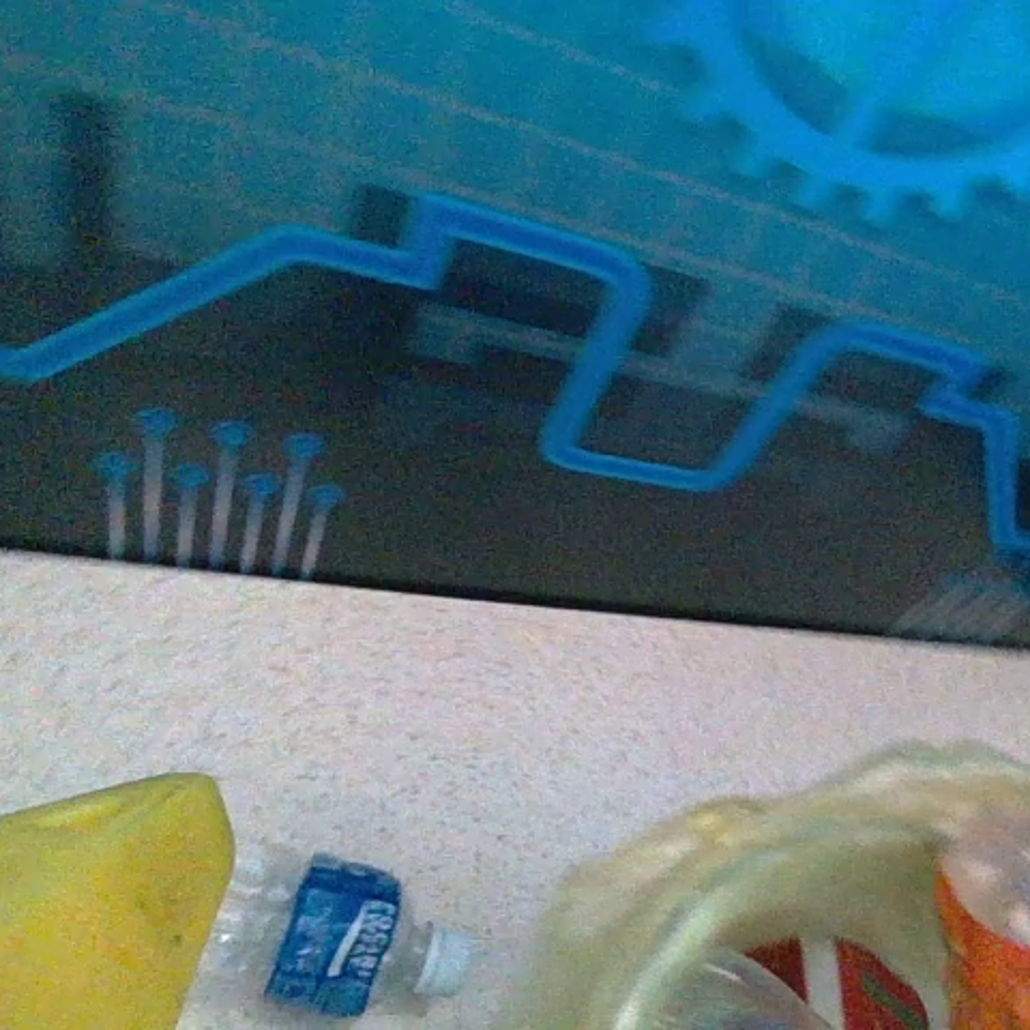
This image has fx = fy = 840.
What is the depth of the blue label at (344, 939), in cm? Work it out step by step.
Real span ≈ 4.6 cm
Edge pixels: (289, 922), (385, 953)
Span in the image = √((385 - 289)² + (953 - 922)²) = 101 px
Depth = focal length × real span / span in the image = 840 × 4.6 / 101 = 38.3 cm
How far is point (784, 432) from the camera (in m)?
0.516
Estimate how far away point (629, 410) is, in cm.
48.0
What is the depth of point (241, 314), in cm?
38.9
